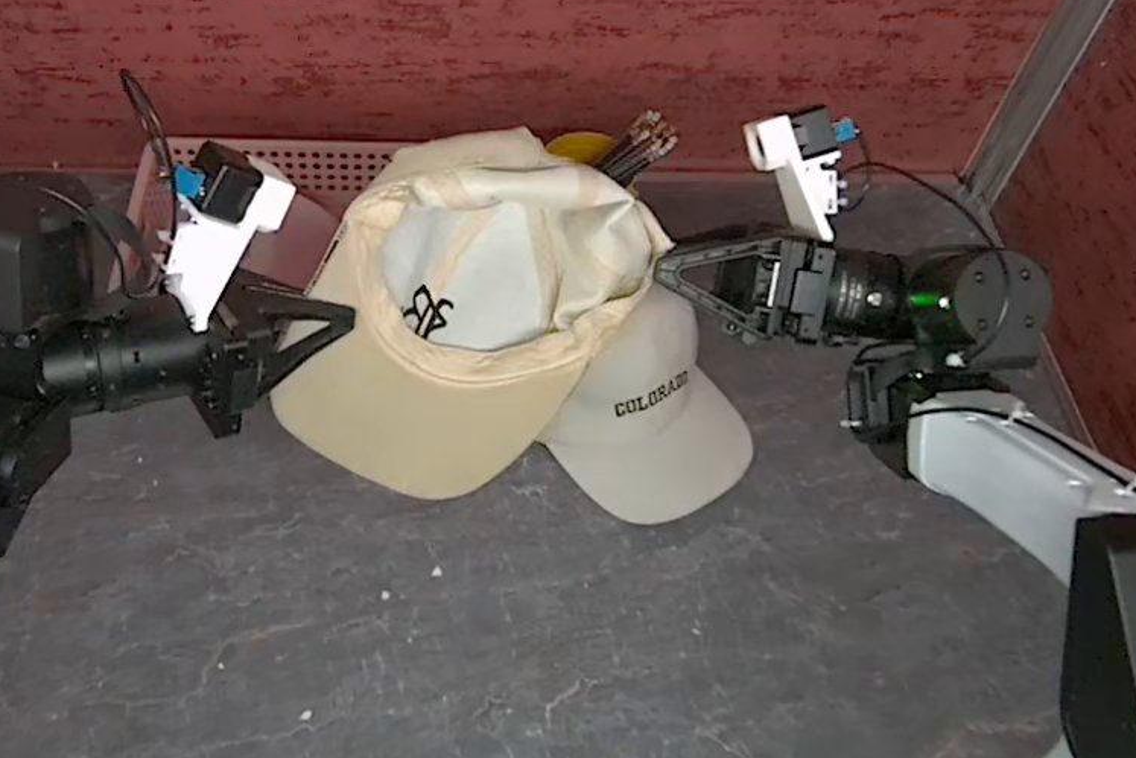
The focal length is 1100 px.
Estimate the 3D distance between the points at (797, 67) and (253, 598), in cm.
76.5
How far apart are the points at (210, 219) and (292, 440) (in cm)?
18.6
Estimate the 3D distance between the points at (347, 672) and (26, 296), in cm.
50.3
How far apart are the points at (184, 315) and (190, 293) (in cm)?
1.5
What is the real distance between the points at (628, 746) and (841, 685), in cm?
18.2
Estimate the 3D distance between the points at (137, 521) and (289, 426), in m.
0.360
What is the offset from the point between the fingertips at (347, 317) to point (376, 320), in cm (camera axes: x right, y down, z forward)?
1.7, 0.2, 1.6
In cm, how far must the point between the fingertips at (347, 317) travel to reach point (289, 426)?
8.0
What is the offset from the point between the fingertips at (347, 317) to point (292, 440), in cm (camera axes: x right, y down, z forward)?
-3.6, 7.8, 3.1
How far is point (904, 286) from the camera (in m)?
0.694
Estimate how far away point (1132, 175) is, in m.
1.030
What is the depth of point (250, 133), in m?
1.209
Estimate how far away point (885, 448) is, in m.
0.704
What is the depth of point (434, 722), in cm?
86.1
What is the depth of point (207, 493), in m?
0.990
